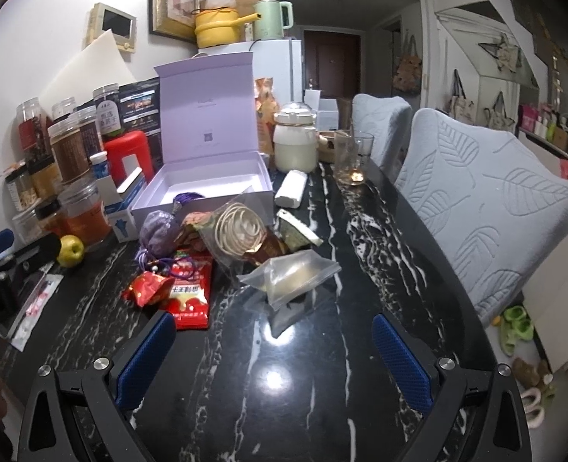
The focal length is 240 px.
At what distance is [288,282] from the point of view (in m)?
0.228

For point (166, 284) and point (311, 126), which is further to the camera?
point (311, 126)

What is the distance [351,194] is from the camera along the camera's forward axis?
46.1cm

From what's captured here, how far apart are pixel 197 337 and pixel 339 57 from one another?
4.192 m

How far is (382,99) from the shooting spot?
30.47 inches

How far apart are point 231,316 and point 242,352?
4.4 centimetres

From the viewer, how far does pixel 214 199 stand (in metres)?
0.328

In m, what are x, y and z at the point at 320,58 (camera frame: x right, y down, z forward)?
(0.616, -2.799, 3.095)

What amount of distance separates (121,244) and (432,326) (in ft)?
1.507

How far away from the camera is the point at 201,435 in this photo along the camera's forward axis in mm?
127

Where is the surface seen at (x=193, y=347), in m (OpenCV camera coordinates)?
(-0.087, 0.111, 0.198)

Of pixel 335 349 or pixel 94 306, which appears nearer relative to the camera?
pixel 335 349

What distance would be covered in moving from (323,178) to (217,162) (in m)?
0.242

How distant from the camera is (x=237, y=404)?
0.154 metres

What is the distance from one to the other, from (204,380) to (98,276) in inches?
9.28

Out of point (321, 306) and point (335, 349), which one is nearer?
point (335, 349)

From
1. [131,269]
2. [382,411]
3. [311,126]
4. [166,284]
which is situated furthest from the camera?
[311,126]

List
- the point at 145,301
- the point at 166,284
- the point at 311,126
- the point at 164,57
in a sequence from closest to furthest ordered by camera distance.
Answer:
the point at 145,301 → the point at 166,284 → the point at 311,126 → the point at 164,57

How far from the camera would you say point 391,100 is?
720mm

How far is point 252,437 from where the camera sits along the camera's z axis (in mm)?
131

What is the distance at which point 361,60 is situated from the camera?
2.950 meters

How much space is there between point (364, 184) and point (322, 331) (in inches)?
14.80

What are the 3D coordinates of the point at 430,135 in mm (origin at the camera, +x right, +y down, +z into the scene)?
(333, -219, 436)
